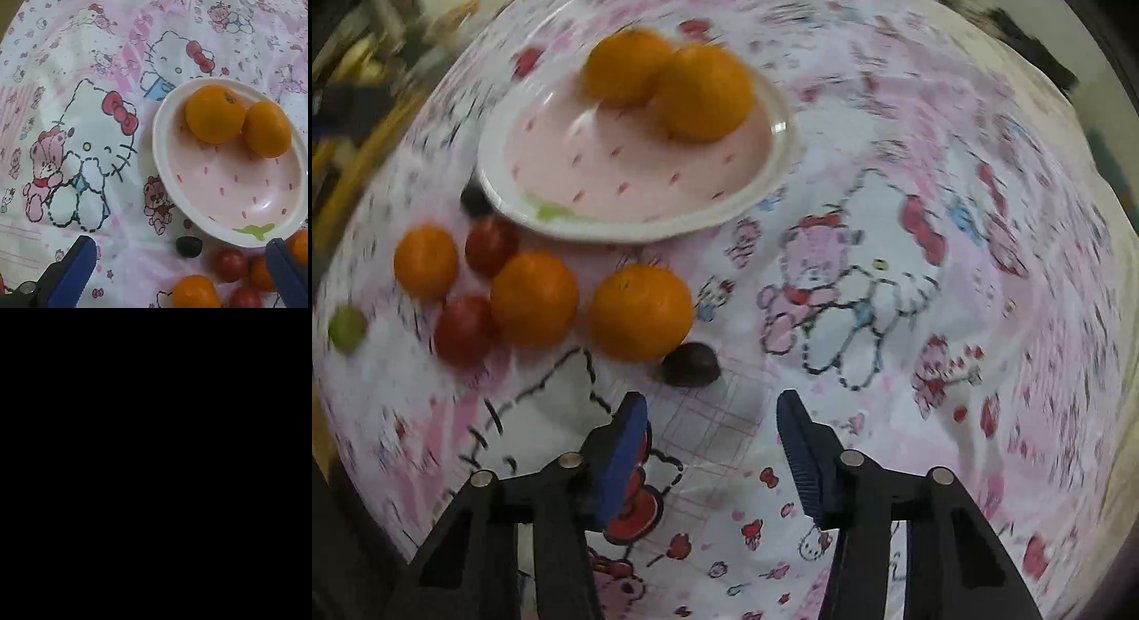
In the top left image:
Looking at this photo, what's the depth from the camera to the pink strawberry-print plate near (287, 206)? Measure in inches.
approx. 8.7 inches
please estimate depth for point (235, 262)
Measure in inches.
approx. 7.0 inches
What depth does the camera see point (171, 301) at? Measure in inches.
approx. 6.6 inches
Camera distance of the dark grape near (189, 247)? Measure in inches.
approx. 7.3 inches
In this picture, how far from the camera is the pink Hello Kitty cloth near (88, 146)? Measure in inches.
approx. 7.7 inches
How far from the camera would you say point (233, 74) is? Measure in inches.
approx. 11.5 inches
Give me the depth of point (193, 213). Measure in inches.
approx. 7.3 inches
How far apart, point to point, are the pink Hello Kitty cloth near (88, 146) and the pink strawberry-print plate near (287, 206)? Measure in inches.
approx. 8.5 inches
